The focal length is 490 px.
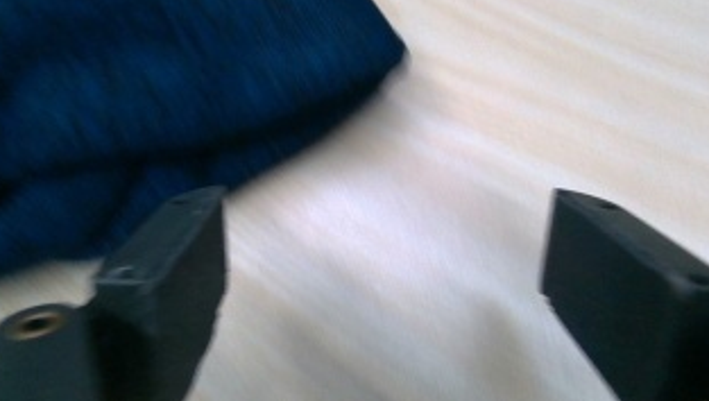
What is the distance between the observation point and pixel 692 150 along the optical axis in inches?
5.75

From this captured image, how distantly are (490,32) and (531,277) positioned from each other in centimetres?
8.8

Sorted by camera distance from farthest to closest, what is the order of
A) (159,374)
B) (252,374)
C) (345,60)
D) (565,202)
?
(345,60), (252,374), (565,202), (159,374)

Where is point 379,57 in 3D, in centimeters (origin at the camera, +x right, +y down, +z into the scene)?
(0.7, -4.2, 14.5)

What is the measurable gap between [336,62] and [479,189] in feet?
0.178

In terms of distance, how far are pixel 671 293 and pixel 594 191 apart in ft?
0.264

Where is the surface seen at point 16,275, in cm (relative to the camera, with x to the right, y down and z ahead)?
(-9.2, 2.0, 13.1)

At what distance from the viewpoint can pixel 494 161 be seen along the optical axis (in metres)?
0.145

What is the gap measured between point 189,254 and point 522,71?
12.9 cm

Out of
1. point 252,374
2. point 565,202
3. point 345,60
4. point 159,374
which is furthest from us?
point 345,60

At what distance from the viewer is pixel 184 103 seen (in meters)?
0.126

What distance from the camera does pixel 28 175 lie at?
4.68 inches

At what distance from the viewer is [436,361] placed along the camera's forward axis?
0.120 metres

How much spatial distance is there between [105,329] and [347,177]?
89mm

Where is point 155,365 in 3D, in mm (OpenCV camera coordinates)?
(-26, 22, 64)

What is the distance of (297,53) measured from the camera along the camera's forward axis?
5.34 inches

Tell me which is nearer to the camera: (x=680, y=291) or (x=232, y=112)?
(x=680, y=291)

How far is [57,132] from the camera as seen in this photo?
117 millimetres

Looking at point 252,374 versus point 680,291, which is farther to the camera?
point 252,374

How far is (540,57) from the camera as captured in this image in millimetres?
164

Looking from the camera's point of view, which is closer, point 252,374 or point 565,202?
point 565,202

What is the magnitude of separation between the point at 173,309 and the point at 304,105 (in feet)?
0.272

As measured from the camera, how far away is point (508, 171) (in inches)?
5.66
